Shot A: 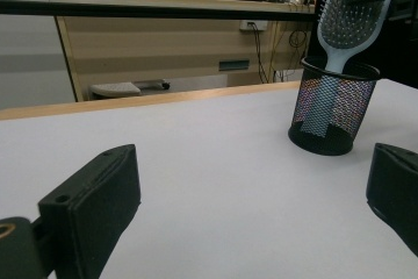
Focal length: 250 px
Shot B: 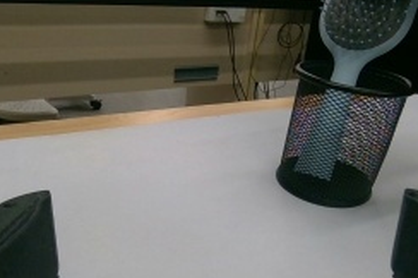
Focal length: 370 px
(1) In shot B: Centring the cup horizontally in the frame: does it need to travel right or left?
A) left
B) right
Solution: A
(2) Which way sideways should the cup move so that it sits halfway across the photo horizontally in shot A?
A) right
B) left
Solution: B
